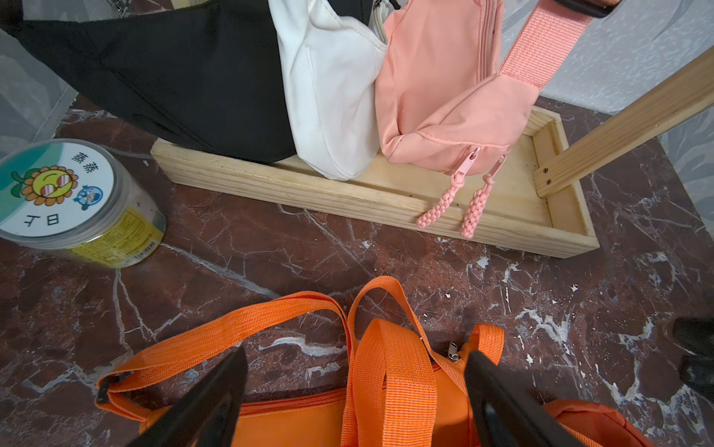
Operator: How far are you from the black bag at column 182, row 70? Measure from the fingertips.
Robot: I'd put it at 27.1 centimetres.
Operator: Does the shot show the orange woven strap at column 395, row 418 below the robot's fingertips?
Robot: Yes.
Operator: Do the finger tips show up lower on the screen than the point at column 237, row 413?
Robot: No.
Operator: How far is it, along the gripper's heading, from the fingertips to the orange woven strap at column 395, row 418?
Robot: 3.3 centimetres or so.
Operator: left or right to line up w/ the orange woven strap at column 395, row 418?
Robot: Should be right.
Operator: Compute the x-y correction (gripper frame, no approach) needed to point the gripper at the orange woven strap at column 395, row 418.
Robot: It's 2.7 centimetres to the right and 10.0 centimetres down in the gripper's frame.
